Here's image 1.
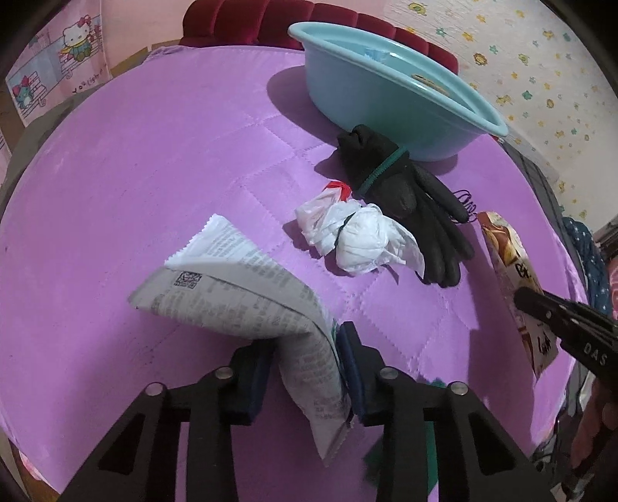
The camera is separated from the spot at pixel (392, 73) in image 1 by 111 mm.
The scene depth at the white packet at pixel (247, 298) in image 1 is 88 mm.
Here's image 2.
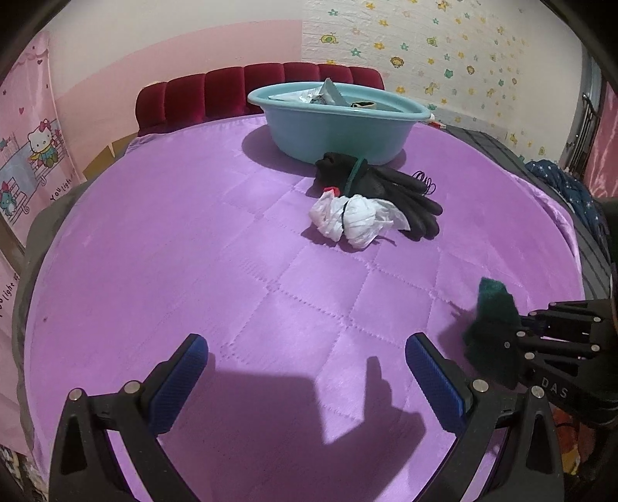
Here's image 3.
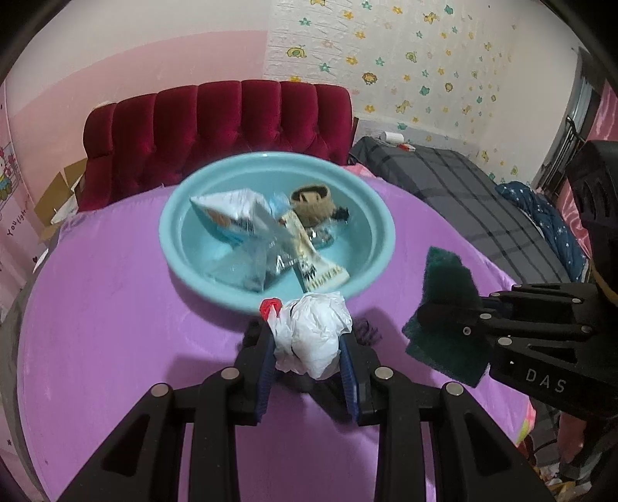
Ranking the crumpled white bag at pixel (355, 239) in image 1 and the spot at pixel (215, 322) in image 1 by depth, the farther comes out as the crumpled white bag at pixel (355, 239) in image 1.
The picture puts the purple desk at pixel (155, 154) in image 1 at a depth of 155 mm.
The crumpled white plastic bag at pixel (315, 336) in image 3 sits 100 mm from the camera.
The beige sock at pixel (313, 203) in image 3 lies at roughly 309 mm from the camera.
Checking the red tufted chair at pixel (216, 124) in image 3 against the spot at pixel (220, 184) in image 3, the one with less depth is the spot at pixel (220, 184) in image 3.
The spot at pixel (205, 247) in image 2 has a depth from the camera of 198 mm.
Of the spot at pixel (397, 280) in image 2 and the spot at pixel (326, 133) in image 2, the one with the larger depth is the spot at pixel (326, 133) in image 2.
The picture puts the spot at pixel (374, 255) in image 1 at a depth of 125 mm.
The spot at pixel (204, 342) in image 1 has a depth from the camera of 116 mm.
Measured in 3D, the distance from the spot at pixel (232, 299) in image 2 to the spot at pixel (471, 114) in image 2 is 2094 mm.
